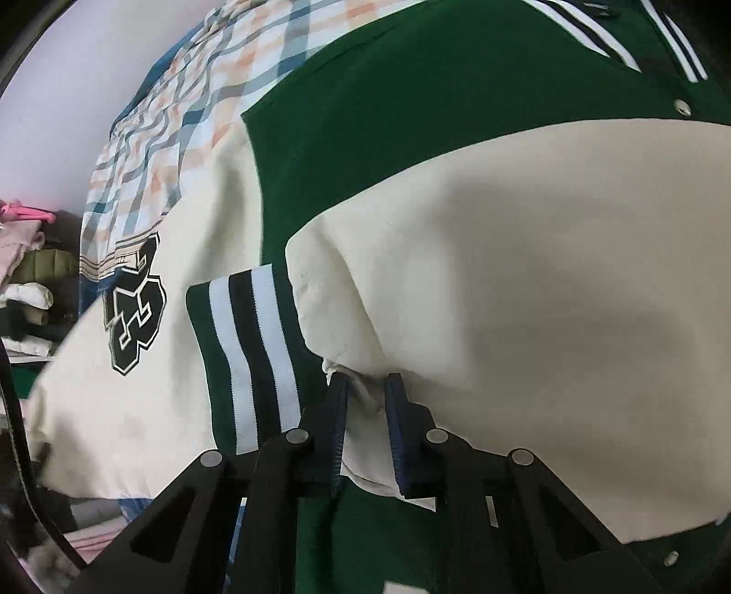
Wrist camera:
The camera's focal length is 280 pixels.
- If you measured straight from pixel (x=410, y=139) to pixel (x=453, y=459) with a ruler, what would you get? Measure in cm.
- 13.3 centimeters
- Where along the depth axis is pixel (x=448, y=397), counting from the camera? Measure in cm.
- 11.1 centimeters
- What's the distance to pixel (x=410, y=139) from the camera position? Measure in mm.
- 118 millimeters
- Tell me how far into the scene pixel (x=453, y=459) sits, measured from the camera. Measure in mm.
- 62 millimeters
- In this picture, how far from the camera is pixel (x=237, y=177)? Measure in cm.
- 15.5 centimeters
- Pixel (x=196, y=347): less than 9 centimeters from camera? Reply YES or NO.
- NO
